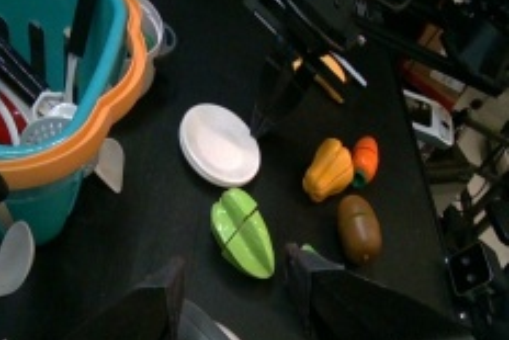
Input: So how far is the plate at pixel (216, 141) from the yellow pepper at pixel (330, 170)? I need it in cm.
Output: ~13.9 centimetres
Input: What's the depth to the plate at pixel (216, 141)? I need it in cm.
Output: ~42.5 centimetres
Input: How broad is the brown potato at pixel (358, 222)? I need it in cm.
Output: ~4.4 centimetres
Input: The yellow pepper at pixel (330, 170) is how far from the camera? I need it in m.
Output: ~0.404 metres
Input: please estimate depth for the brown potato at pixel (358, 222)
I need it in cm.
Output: ~37.8 centimetres
